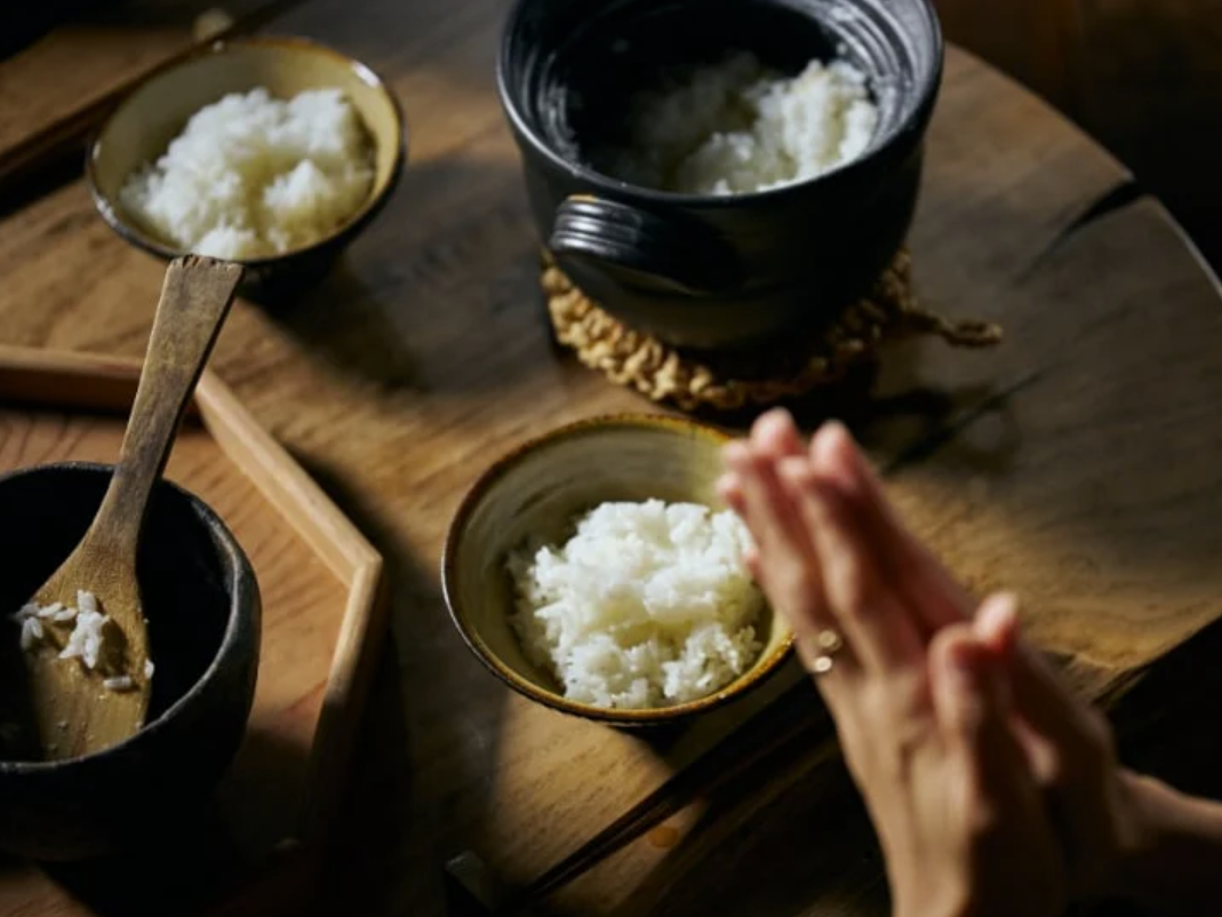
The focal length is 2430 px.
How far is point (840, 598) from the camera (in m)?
0.63
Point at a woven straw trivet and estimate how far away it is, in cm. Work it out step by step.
Location: (751, 367)
Edge pixels: (558, 341), (999, 336)
Span in the image = √((999 − 558)² + (341 − 336)²) = 441 px
Actual span ≈ 17.0 cm
Depth = focal length × actual span ÷ span in the image = 2430 × 17.0 ÷ 441 = 93.7 cm
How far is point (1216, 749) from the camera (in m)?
0.92
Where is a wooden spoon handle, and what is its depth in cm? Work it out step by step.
Location: (164, 388)
Edge pixels: (109, 548), (212, 260)
Span in the image = √((212 − 109)² + (548 − 260)²) = 306 px
Actual span ≈ 10.3 cm
Depth = focal length × actual span ÷ span in the image = 2430 × 10.3 ÷ 306 = 81.8 cm
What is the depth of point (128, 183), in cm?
97.3
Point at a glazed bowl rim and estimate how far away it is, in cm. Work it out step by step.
Location: (556, 698)
Edge pixels: (501, 457), (686, 715)
Span in the image = √((686 − 501)² + (715 − 457)²) = 317 px
Actual span ≈ 10.5 cm
Depth = focal length × actual span ÷ span in the image = 2430 × 10.5 ÷ 317 = 80.5 cm
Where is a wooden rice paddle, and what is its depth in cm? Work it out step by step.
Location: (119, 531)
Edge pixels: (63, 757), (200, 257)
Span in the image = √((200 − 63)² + (757 − 257)²) = 518 px
Actual span ≈ 16.9 cm
Depth = focal length × actual span ÷ span in the image = 2430 × 16.9 ÷ 518 = 79.3 cm
